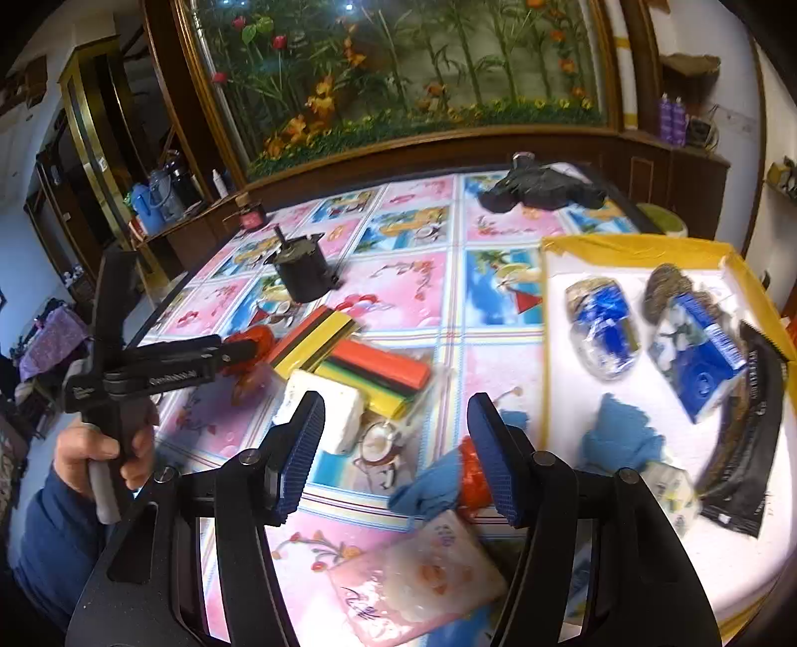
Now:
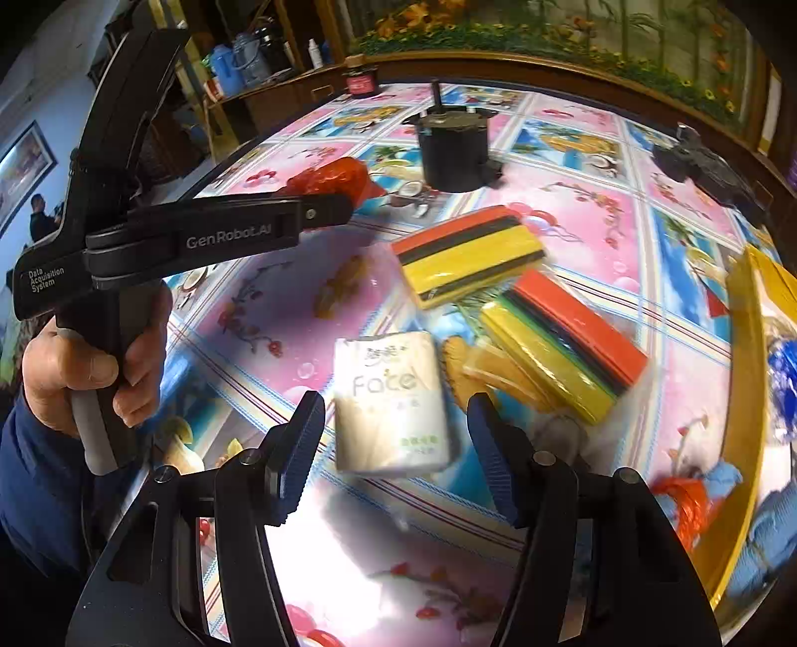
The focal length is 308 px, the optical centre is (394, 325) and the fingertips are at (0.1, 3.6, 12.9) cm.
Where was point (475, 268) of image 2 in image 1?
[310, 351]
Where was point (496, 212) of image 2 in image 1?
[318, 312]
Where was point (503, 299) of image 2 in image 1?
[325, 362]
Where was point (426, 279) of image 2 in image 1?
[287, 370]
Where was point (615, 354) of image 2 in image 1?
[406, 373]
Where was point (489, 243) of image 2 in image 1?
[317, 333]
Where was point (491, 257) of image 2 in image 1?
[319, 341]
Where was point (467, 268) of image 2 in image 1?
[306, 353]
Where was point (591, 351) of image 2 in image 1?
[383, 376]
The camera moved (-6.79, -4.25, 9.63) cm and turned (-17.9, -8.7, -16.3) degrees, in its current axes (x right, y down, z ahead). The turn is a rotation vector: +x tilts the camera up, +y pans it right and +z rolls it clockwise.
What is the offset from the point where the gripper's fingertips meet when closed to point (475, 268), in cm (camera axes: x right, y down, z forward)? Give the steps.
Match in image 1: (310, 351)
Lens distortion: small
With the camera's turn undone = (310, 351) rotated by (17.9, 8.7, 16.3) degrees = (366, 237)
Shift in x = 366 - 475 = -109 px
Pixels from centre = 366 - 394 = -28 px
Depth = (focal length * move right - pixels from centre * move ahead) / shift = (308 * (-6.79) - (-28) * 9.63) / (-109) = (-2091.32 - (-269.64)) / (-109) = -1821.68 / (-109) = 16.7 cm
Right of the camera ~ 4.6 cm
Down from the camera ~ -3.2 cm
From the fingertips = (right, down, depth) - fingertips = (4.6, -3.2, 16.7) - (0.1, 3.6, 12.9) = (4.5, -6.8, 3.8) cm
Between the fingers? no
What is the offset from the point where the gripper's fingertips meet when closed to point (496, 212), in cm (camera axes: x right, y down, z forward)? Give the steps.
Match in image 1: (318, 312)
Lens distortion: too large to triangulate
Depth ~ 17.6 cm
Right of the camera ~ 6.4 cm
Down from the camera ~ -7.1 cm
From the fingertips = (right, down, depth) - fingertips = (6.4, -7.1, 17.6) - (0.1, 3.6, 12.9) = (6.3, -10.7, 4.7) cm
Between the fingers? no
